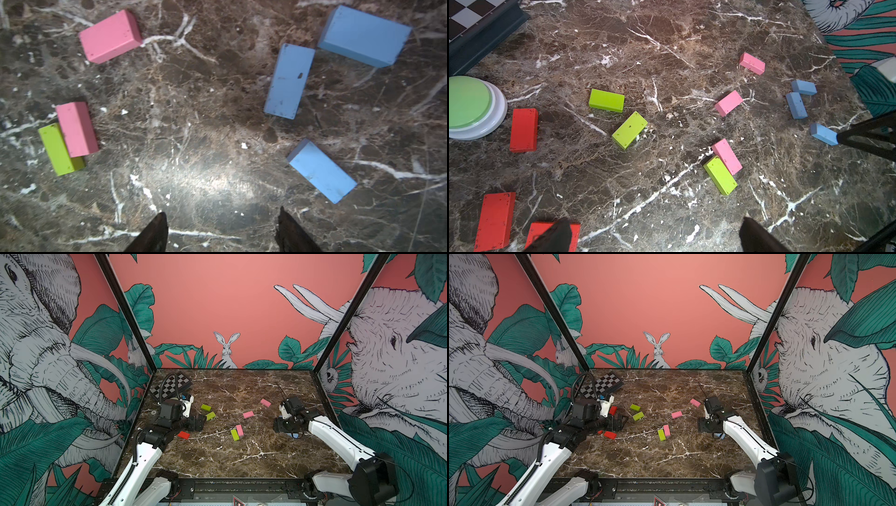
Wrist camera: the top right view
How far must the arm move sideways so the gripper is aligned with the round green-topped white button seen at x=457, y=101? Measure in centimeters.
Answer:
26.3 to the left
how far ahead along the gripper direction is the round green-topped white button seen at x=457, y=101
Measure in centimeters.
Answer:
16.1
